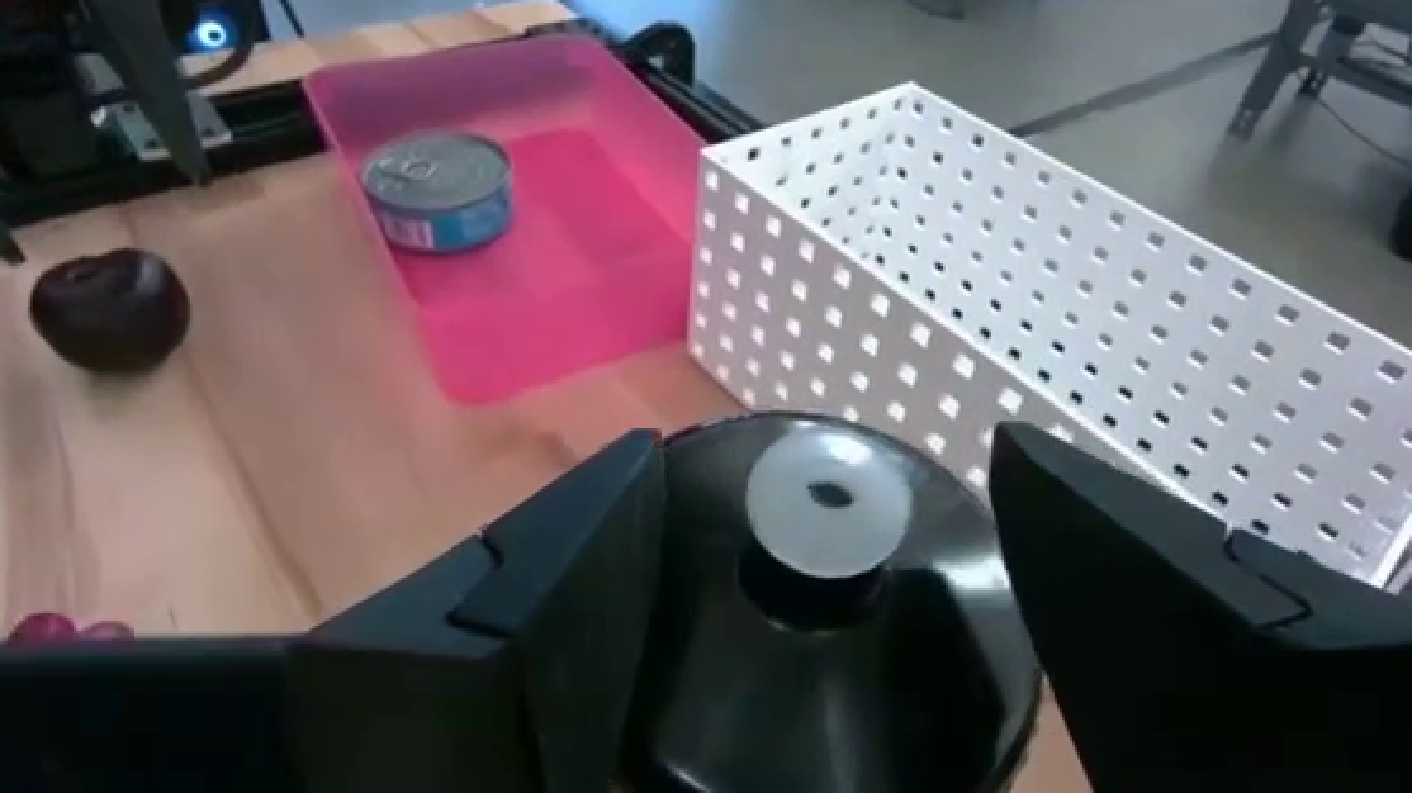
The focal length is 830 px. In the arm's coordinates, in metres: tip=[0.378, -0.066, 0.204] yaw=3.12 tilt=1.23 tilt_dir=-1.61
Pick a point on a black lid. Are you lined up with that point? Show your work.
Black lid: at (825, 525)
Where the gripper would land if lowered vertically: (846, 471)
Gap right in the image ~ -0.004 m
Gap up in the image ~ -0.010 m
Image right, in the arm's axes = (cos(yaw), sin(yaw)) = (cos(3.12), sin(3.12)) = (-1.000, 0.022)
Image up, in the arm's axes = (-sin(yaw), cos(yaw)) = (-0.022, -1.000)
Move = gap right * image right + gap up * image up = -0.004 * (-1.000, 0.022) + (-0.010) * (-0.022, -1.000) = (0.004, 0.010) m
Target = tip + move = (0.378, -0.066) + (0.004, 0.010) = (0.382, -0.056) m
Distance to move = sqrt(0.004**2 + 0.010**2) = 0.011 m
Lined up (within 0.02 m)? 0.011 < 0.02, so yes
